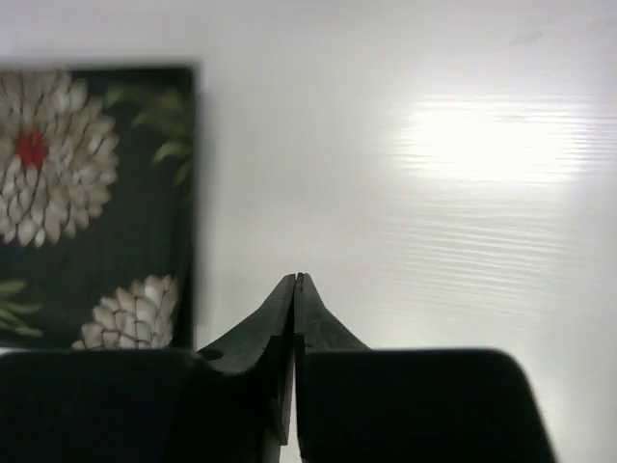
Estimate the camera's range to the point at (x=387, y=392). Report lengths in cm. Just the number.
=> 3.1
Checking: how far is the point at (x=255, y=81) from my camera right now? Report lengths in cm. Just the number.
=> 27.0
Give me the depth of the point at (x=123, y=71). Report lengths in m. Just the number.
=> 0.230
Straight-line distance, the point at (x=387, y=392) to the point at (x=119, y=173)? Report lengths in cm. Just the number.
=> 25.9
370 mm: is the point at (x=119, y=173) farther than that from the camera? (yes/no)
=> No.
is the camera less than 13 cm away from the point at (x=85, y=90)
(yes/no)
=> No.
